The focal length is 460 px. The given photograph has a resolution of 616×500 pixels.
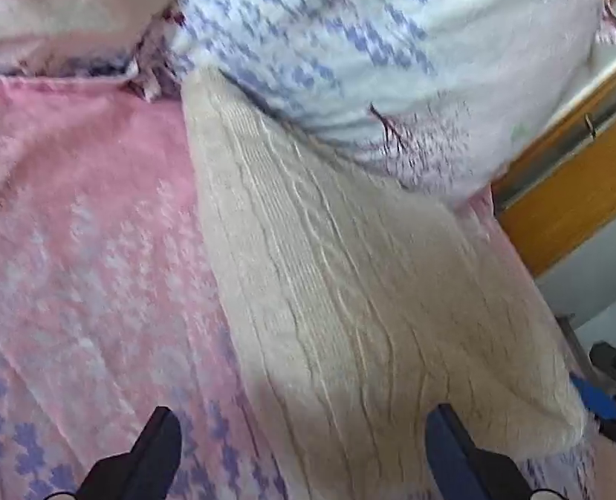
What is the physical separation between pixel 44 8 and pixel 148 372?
18.0cm

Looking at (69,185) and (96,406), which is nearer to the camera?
(96,406)

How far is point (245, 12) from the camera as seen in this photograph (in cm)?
24.3

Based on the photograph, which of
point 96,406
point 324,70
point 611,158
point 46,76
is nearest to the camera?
point 96,406

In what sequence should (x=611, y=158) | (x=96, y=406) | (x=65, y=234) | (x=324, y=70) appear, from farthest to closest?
(x=611, y=158), (x=324, y=70), (x=65, y=234), (x=96, y=406)

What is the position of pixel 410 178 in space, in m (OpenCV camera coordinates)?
(0.092, -0.065, 0.401)

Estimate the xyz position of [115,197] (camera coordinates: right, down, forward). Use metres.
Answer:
(-0.091, -0.027, 0.204)

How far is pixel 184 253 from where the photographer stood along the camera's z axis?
0.210 metres

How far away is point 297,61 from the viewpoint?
278 millimetres

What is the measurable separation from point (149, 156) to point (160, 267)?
80 mm

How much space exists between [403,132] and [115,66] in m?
0.223

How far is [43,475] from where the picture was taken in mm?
108

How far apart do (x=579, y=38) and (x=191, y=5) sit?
39.3 cm

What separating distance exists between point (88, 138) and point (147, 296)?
3.96 inches

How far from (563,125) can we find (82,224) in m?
0.850

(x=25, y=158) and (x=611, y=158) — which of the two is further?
(x=611, y=158)

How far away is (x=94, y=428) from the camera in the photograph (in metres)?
0.130

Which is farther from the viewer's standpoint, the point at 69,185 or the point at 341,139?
the point at 341,139

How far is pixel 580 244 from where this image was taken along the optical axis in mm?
1578

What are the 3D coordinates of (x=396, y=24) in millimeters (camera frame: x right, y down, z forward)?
(60, -156, 284)

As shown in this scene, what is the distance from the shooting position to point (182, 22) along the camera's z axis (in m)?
0.246

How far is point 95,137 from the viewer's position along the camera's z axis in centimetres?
22.2

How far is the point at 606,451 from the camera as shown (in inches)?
18.19
